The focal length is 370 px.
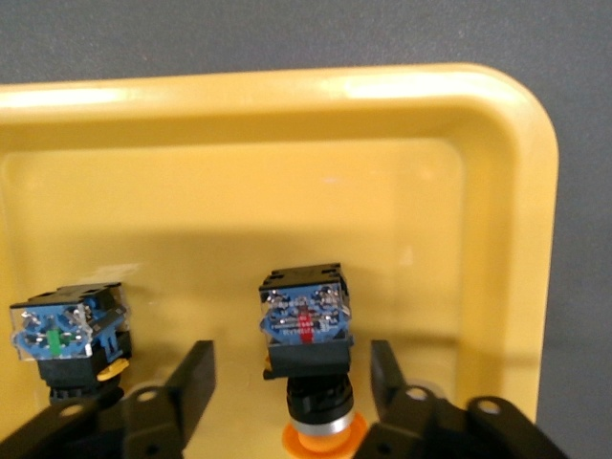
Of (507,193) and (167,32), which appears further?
(167,32)

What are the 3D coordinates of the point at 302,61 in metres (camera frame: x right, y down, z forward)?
(-0.003, -0.073, 0.159)

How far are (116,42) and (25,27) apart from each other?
43mm

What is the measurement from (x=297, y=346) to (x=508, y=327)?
84 mm

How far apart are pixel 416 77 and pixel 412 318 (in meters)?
0.106

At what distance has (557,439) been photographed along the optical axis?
0.181m

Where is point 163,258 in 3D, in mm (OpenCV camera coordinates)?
(-70, 13, 178)

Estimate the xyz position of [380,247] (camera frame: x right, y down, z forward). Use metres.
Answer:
(0.032, 0.007, 0.168)

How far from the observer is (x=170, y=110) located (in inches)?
5.42

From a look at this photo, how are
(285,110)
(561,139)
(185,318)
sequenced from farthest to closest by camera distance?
(185,318) → (561,139) → (285,110)

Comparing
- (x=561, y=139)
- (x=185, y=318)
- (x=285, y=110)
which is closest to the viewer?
(x=285, y=110)

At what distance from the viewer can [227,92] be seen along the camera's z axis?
13.4 centimetres

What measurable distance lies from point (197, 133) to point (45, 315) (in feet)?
0.332

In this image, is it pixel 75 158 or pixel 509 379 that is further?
pixel 75 158

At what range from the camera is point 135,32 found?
0.162 metres

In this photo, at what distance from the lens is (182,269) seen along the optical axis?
0.583 feet

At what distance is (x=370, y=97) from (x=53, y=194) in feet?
0.506

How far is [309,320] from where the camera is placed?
0.146 m

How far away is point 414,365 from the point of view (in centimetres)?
17.8

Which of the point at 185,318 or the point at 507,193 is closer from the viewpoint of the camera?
the point at 507,193

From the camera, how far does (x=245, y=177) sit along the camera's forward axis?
0.167m

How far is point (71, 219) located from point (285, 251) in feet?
0.345

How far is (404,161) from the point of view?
16.1 centimetres
